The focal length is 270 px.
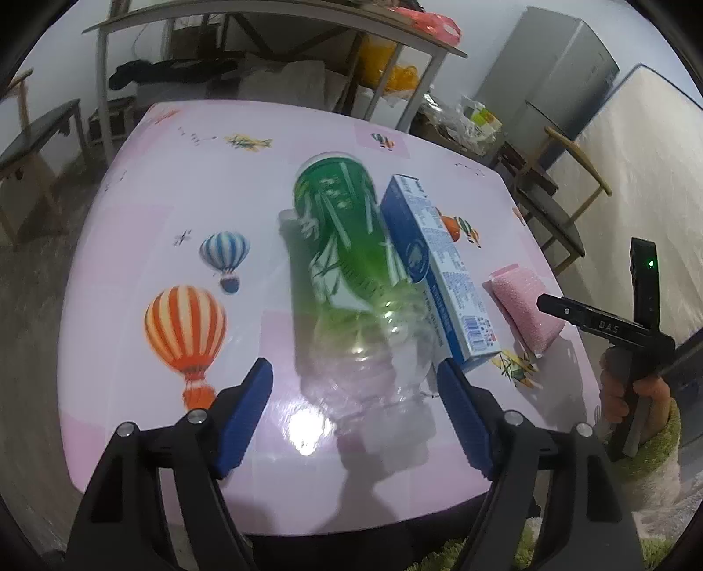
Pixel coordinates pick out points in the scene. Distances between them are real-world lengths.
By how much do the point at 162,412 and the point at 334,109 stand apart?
1404 millimetres

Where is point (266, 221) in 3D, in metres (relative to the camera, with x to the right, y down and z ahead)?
(-0.077, -0.068, 0.232)

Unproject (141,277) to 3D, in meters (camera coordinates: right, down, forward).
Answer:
(-0.161, -0.014, 0.160)

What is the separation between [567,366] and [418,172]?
14.14 inches

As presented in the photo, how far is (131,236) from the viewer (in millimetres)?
173

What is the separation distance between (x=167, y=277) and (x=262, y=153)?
0.686ft

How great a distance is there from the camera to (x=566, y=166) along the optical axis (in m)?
1.21

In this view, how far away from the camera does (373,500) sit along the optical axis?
13.4cm

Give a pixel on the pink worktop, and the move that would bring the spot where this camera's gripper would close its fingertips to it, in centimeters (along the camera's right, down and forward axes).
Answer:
(132, 246), offset (-18.4, -7.6, 3.9)

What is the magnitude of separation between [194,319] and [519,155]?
1.57m

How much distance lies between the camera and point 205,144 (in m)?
0.27

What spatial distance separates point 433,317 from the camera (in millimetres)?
205

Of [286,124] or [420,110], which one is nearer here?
[286,124]

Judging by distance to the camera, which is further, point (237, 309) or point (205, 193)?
point (205, 193)

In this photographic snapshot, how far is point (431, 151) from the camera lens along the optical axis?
1.485 feet

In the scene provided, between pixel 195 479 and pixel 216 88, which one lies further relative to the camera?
pixel 216 88

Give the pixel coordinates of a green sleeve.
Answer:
[650,457]

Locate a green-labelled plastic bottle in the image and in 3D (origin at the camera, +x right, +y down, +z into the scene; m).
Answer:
(347,259), at (-0.002, -0.021, 0.154)

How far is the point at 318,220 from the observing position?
17.4 centimetres

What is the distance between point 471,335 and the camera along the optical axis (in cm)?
17.2
